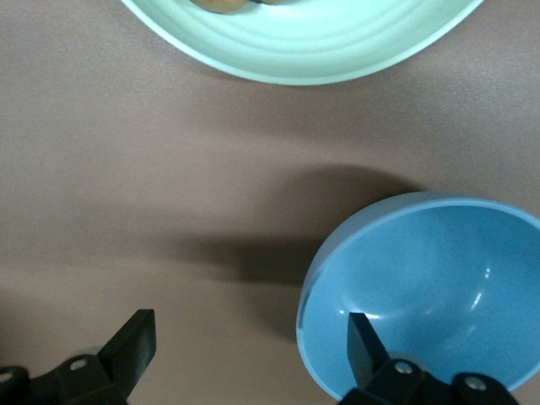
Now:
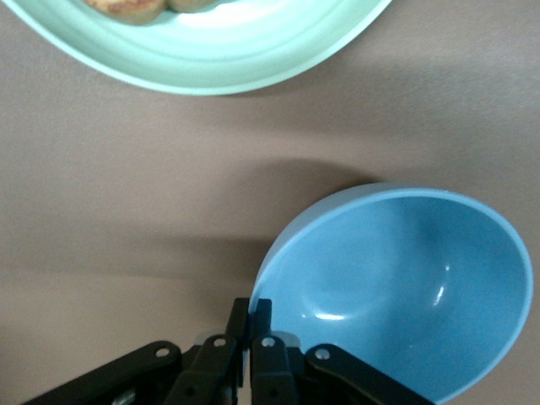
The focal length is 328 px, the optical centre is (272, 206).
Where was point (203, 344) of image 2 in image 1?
on the gripper
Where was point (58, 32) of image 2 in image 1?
[151, 16]
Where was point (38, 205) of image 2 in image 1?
[97, 186]
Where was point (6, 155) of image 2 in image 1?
[73, 135]
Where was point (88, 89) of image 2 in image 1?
[161, 74]
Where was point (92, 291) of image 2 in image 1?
[139, 275]
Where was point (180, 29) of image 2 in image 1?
[262, 19]
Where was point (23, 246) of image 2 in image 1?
[77, 226]
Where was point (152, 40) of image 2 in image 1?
[234, 29]
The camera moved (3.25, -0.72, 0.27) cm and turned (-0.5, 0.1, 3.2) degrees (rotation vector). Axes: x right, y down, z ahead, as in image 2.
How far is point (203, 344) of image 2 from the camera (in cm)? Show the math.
In image 1: it moves with the camera, so can't triangulate
Depth ≈ 11.8 cm
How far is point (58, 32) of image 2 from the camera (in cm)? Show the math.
In image 1: (151, 16)
Lens distortion: small
With the camera's turn undone = (151, 16) rotated by (0.5, -0.1, -3.2) degrees = (139, 19)
Disparity in x = 139 - 58 = 81 px
Pixels from centre = 139 - 272 = -133 px
Depth = (focal length × move right - pixels from centre × move ahead) / disparity = (328 × 3.25 - (-133) × 0.27) / 81 = (1066 - (-35.91)) / 81 = 1101.91 / 81 = 13.6 cm
